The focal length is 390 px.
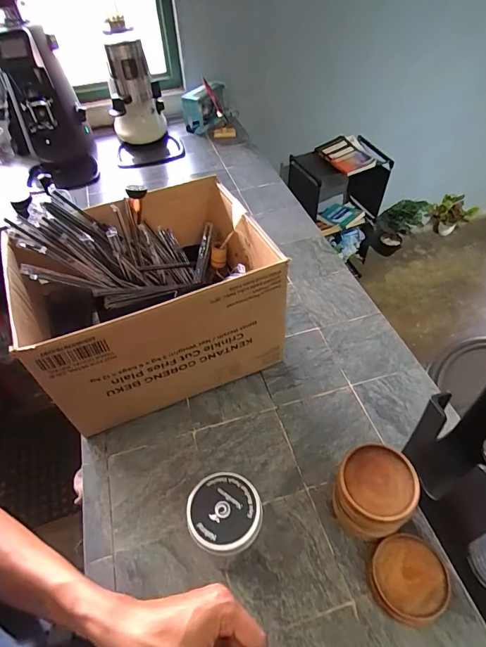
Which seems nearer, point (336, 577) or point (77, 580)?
point (77, 580)

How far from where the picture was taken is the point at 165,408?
706 millimetres

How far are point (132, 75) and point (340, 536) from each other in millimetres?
1379

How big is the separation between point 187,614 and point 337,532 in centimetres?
29.8

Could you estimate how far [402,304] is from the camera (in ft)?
6.68

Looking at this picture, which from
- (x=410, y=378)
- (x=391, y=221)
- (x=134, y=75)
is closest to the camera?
(x=410, y=378)

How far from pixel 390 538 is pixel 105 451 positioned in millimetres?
458

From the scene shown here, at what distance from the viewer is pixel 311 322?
82.8cm

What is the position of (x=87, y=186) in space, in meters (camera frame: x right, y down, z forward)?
(-0.490, -0.434, 1.233)

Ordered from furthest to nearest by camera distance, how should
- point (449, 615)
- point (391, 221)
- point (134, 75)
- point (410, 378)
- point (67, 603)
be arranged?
point (391, 221) → point (134, 75) → point (410, 378) → point (449, 615) → point (67, 603)

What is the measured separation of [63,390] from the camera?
22.24 inches

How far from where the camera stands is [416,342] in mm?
1922

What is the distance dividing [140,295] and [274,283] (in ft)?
0.84

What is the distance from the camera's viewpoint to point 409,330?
193.4cm

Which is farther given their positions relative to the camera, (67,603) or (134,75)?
(134,75)

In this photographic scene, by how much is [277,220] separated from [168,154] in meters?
0.55

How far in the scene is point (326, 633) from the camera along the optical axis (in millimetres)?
491

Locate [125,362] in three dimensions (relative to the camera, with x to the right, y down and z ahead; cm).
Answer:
(-17.2, 5.7, 57.4)

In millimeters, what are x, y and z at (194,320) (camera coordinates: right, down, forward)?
(-71, -5, 574)

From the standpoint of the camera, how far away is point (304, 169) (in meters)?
1.81

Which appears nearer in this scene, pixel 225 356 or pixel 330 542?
pixel 330 542

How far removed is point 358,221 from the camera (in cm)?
194.2

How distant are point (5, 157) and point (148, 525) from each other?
1395 mm
